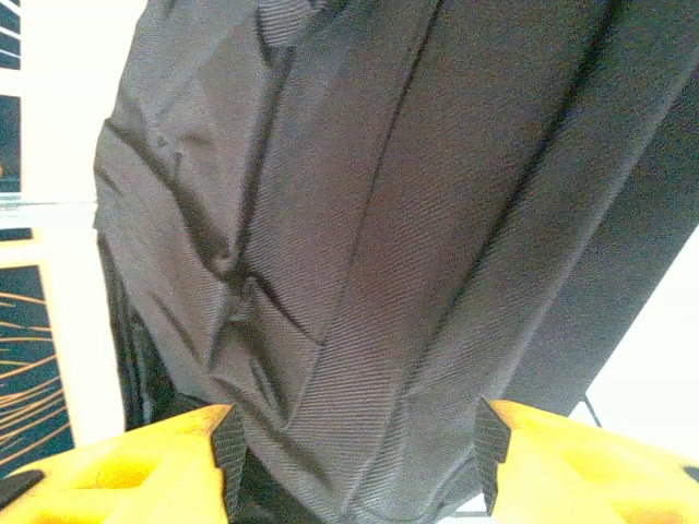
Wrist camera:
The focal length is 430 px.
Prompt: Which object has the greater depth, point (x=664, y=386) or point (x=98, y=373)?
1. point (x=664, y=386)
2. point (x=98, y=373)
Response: 2. point (x=98, y=373)

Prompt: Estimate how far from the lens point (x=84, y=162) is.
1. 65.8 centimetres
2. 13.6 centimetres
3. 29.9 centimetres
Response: 1. 65.8 centimetres

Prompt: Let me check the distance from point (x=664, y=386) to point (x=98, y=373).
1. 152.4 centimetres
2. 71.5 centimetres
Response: 2. 71.5 centimetres

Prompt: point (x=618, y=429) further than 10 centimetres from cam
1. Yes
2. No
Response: 1. Yes

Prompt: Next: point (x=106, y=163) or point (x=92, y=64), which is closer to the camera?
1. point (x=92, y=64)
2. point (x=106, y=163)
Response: 2. point (x=106, y=163)

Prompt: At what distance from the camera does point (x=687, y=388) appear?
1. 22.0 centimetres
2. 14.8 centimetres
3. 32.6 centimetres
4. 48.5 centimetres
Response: 2. 14.8 centimetres

